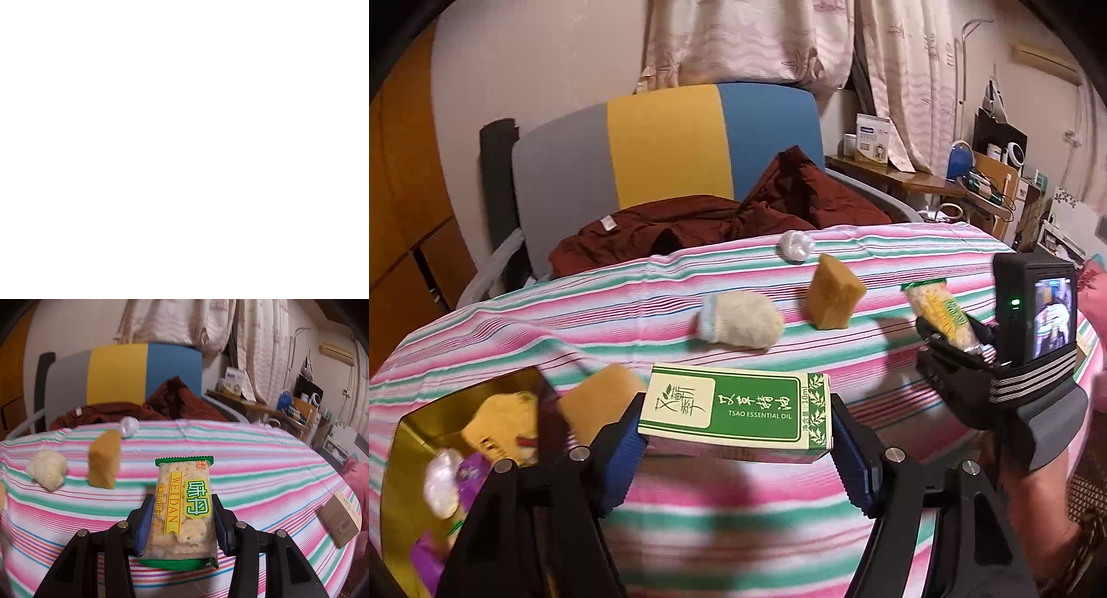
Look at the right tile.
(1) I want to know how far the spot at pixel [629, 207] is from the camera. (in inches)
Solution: 32.1
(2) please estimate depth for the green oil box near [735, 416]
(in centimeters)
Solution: 9.3
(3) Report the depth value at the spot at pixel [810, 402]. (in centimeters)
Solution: 9.5
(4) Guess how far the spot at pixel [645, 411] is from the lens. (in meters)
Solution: 0.095
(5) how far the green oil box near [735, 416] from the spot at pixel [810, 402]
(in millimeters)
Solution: 27
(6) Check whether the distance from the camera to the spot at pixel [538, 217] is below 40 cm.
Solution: no
